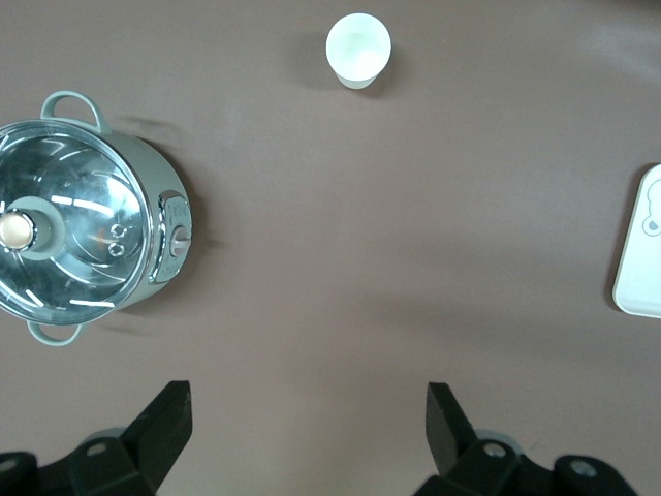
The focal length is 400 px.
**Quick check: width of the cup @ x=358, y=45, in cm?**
7.7 centimeters

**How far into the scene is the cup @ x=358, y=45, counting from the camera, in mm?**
Depth: 490 millimeters.

